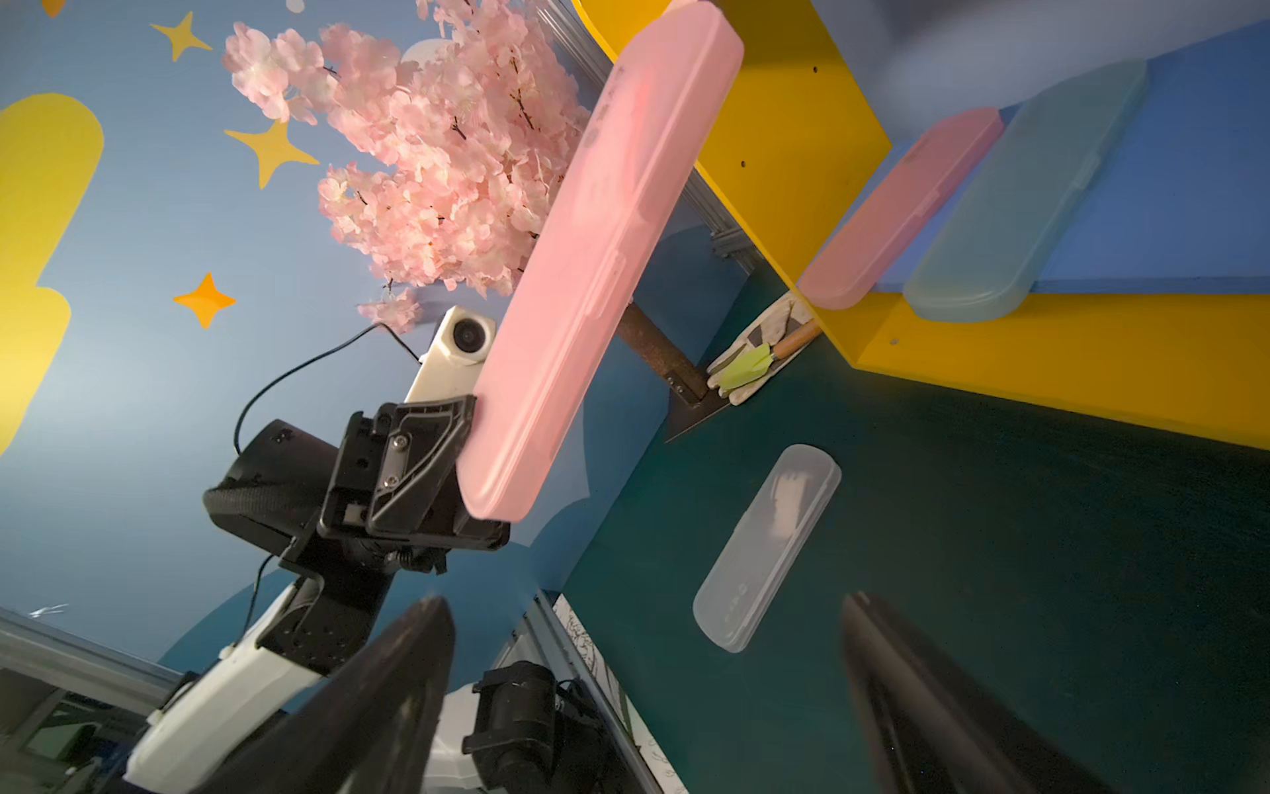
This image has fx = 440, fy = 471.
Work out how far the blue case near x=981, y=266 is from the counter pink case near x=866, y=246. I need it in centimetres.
~11.5 centimetres
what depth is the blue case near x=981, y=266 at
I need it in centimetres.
~30.2 centimetres
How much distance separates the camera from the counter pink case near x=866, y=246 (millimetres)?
~407 millimetres
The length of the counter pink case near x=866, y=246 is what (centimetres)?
~22.7 centimetres
